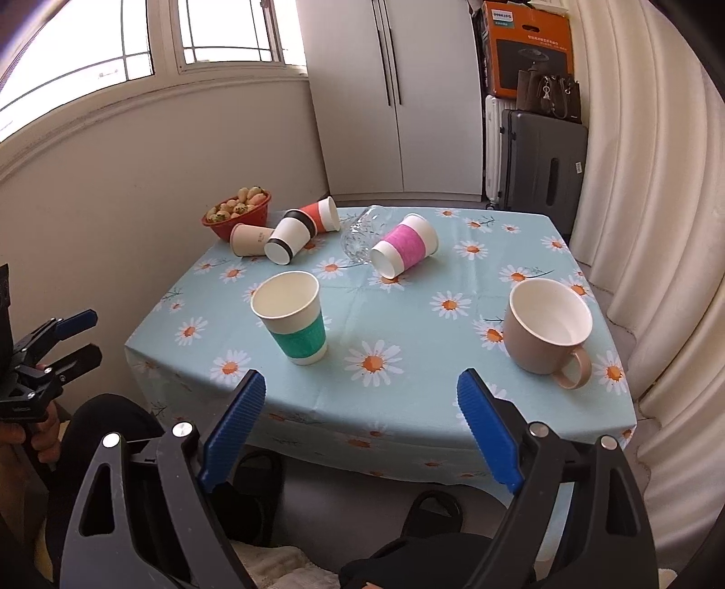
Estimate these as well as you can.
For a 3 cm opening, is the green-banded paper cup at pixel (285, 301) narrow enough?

Nope.

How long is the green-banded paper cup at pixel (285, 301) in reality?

About 10.6 cm.

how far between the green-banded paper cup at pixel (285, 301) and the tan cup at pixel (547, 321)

About 31.4 cm.

